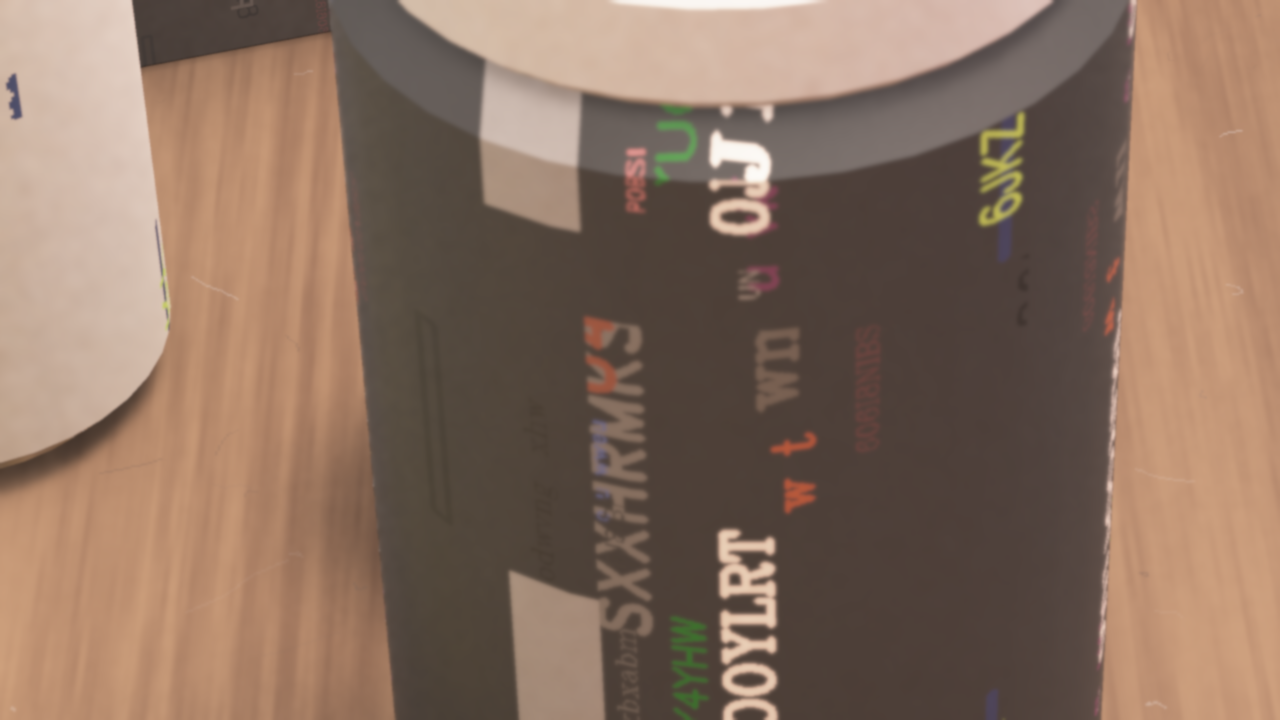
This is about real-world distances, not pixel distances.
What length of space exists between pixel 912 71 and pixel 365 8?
0.194ft

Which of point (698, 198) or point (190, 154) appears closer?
point (698, 198)

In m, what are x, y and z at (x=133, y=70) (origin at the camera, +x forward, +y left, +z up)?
(0.576, 0.069, 0.039)

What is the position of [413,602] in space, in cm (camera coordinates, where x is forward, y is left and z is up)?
(48.0, 2.6, -2.7)

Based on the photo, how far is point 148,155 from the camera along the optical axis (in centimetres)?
58.9

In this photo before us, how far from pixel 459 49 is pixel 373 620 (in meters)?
0.155

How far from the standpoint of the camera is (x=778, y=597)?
0.450 m

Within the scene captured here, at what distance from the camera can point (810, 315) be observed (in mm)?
427

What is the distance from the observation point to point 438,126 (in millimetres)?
426

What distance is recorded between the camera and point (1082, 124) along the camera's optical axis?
1.424 ft

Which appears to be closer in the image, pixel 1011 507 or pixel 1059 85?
pixel 1059 85

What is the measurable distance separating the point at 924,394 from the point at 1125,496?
148 millimetres

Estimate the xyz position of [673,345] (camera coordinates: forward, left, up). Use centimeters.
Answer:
(42.9, -0.3, 0.1)

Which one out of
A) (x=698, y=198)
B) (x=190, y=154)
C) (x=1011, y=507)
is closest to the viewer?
(x=698, y=198)

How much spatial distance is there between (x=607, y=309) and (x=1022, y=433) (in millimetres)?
51

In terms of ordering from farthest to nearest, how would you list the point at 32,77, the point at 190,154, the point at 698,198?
the point at 190,154
the point at 32,77
the point at 698,198

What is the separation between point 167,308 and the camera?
0.605 meters

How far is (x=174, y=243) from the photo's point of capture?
2.074 feet

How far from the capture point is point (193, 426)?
0.598 metres

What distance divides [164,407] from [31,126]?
60mm

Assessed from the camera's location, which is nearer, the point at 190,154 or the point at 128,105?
the point at 128,105

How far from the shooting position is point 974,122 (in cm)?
42.1

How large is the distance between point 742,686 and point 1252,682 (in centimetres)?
11.6
